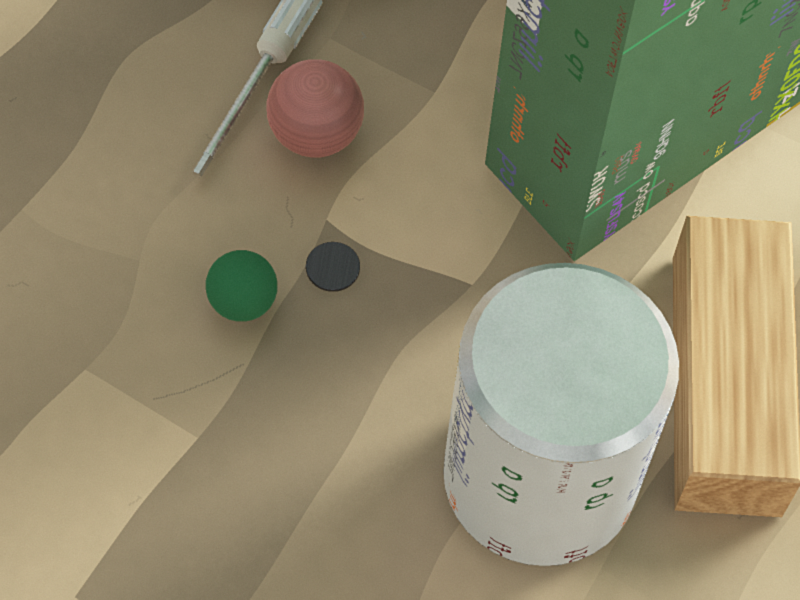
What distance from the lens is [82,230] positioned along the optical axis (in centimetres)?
81.0

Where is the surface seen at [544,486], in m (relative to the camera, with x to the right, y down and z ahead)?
(0.049, 0.063, 0.677)

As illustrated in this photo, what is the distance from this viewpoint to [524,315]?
0.68 meters

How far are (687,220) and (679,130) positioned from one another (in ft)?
0.12

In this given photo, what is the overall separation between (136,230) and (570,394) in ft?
0.75

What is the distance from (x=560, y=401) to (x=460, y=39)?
0.25 metres

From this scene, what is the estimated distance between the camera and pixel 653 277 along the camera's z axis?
809 mm

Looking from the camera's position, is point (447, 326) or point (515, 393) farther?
point (447, 326)

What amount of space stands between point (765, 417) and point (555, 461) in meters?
0.12

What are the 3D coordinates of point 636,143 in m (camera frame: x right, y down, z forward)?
(0.089, -0.059, 0.752)

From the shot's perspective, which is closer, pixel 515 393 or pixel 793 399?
pixel 515 393

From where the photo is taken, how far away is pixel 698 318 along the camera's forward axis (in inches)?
29.87

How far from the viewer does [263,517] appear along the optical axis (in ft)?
2.48

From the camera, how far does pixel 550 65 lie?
72.7 centimetres

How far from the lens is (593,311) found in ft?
2.22

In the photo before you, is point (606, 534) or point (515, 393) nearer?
point (515, 393)

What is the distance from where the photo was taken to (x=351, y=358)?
0.79m
